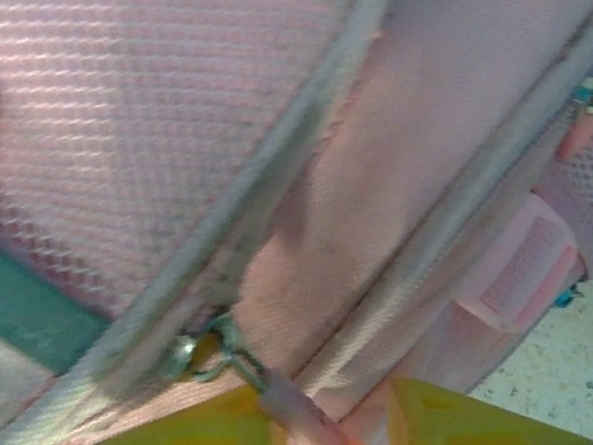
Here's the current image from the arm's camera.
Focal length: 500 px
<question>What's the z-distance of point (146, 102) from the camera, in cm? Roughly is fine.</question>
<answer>7 cm</answer>
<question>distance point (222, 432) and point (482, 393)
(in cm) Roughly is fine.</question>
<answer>16 cm</answer>
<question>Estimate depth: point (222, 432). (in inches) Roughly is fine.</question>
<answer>3 in</answer>
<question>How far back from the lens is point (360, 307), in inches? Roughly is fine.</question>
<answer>4 in</answer>
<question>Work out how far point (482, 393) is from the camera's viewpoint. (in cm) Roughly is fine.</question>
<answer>20 cm</answer>
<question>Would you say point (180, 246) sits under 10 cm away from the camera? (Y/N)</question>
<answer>Y</answer>
